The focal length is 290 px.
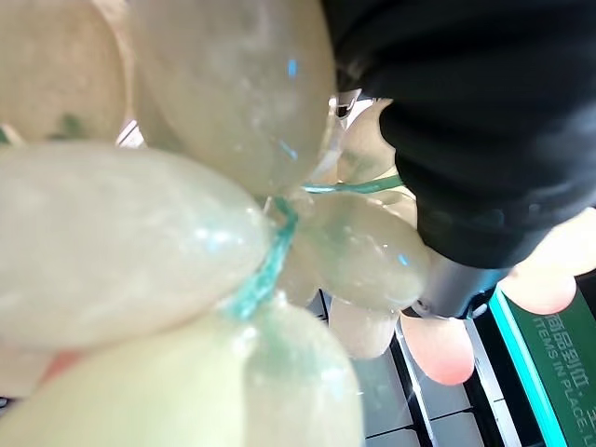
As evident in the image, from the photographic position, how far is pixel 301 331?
72mm

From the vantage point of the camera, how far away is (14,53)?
2.09 inches

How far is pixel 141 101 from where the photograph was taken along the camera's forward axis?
0.06 metres

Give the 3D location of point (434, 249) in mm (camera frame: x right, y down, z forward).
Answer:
(32, 2, 72)

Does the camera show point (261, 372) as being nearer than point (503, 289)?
Yes

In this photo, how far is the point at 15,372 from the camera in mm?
56

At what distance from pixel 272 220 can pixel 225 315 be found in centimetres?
2.4

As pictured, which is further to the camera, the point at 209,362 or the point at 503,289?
the point at 503,289

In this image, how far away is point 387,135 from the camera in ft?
0.20

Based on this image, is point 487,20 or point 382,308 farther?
point 382,308

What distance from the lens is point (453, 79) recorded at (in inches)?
1.73

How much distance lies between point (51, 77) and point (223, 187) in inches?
1.50

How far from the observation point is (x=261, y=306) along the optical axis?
0.230ft

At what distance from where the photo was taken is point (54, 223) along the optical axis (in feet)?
0.17

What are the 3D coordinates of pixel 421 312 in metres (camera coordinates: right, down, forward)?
(0.035, 0.021, 0.087)

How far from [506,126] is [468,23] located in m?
0.02

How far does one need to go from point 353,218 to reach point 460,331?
5.5cm

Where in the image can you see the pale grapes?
(141, 234)
